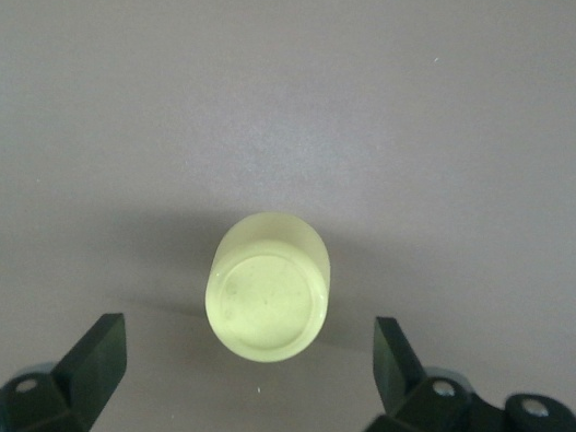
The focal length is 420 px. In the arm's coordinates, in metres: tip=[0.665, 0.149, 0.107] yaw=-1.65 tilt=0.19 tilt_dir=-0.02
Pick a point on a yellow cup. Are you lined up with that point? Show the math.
Yellow cup: at (269, 298)
Going straight down, the gripper lands at: (257, 309)
Gap right in the image ≈ 0.006 m
Gap up in the image ≈ 0.005 m
Image right, in the arm's axes = (cos(yaw), sin(yaw)) = (cos(-1.65), sin(-1.65)) = (-0.079, -0.997)
Image up, in the arm's axes = (-sin(yaw), cos(yaw)) = (0.997, -0.079)
Move = gap right · image right + gap up · image up = 0.006 · (-0.079, -0.997) + 0.005 · (0.997, -0.079) = (0.005, -0.006) m
Target = tip + move = (0.665, 0.149) + (0.005, -0.006) = (0.670, 0.143) m
Distance to move = √(0.005² + (-0.006)²) = 0.008 m
Lined up (within 0.02 m)? 0.008 < 0.02, so yes
